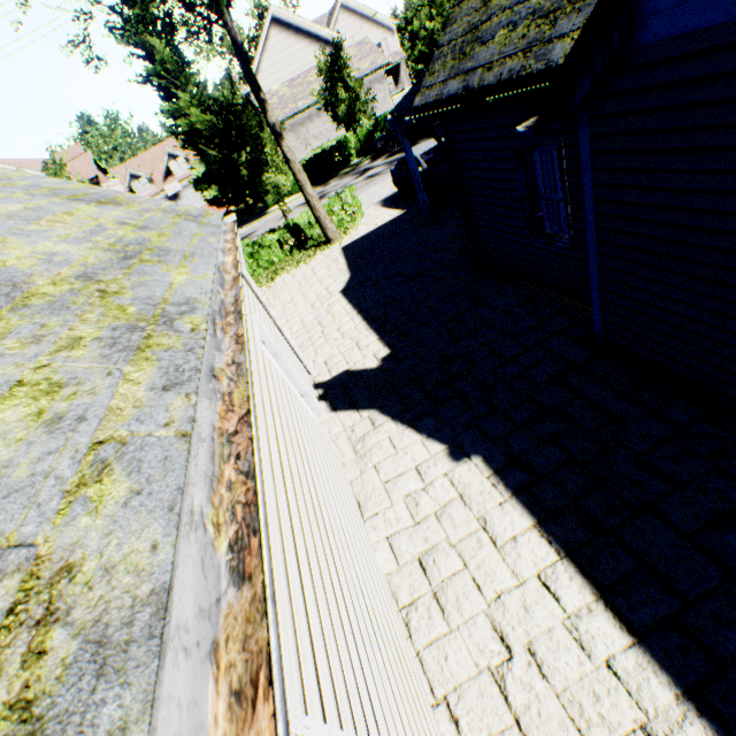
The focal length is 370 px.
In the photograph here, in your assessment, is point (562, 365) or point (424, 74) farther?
point (424, 74)

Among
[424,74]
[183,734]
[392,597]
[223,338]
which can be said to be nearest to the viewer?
[183,734]

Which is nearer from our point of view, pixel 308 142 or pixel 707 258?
pixel 707 258

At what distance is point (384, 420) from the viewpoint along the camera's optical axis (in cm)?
610

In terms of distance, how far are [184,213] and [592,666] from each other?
7.62 m

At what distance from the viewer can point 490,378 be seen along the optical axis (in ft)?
19.1

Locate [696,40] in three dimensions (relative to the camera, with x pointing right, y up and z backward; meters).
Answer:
(2.36, 2.35, -2.64)

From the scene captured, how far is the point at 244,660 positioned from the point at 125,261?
10.3ft

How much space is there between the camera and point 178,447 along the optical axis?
4.18ft

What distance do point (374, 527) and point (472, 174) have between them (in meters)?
6.57

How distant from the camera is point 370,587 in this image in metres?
3.47

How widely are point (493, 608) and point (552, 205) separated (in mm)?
5946

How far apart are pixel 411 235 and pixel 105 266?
1060 cm

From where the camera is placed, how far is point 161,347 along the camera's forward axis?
1877 mm

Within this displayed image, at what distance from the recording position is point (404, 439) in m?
5.61

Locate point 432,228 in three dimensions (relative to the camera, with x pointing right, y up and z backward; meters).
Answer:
(2.09, 4.49, -11.82)

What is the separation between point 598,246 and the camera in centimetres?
445

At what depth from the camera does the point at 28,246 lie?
2797 mm

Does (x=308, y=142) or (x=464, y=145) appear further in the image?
(x=308, y=142)

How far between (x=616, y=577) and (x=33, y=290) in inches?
195

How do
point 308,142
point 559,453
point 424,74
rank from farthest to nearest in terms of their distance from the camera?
point 308,142, point 424,74, point 559,453

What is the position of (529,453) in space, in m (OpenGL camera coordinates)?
(2.01, -1.07, -4.59)

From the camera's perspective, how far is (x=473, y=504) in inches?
173
